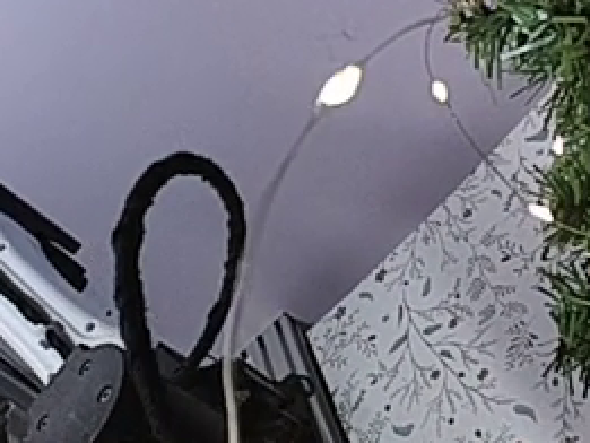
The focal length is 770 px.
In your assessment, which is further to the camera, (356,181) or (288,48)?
(356,181)

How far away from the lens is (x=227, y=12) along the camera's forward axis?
797 mm

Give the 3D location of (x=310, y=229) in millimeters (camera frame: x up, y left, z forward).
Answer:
(-9, -19, 926)

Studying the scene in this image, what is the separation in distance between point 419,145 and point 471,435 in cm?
39.0

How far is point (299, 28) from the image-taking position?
0.822 meters

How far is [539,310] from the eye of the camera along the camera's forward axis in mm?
669

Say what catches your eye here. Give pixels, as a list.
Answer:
- thick black cable (125, 276)

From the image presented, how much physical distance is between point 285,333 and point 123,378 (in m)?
0.695

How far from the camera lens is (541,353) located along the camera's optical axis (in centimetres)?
63.3

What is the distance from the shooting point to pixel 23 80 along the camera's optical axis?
2.547 ft

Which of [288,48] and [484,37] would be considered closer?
[484,37]

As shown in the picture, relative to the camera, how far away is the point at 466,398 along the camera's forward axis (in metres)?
0.665

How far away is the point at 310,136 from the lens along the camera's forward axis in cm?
87.8

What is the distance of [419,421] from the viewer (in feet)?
2.259

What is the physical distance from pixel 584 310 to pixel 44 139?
644 millimetres

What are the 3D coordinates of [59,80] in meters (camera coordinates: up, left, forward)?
(0.149, 0.250, 0.786)

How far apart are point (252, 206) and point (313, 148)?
0.323 feet

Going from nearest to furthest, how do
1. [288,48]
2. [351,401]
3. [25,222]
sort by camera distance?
1. [25,222]
2. [351,401]
3. [288,48]
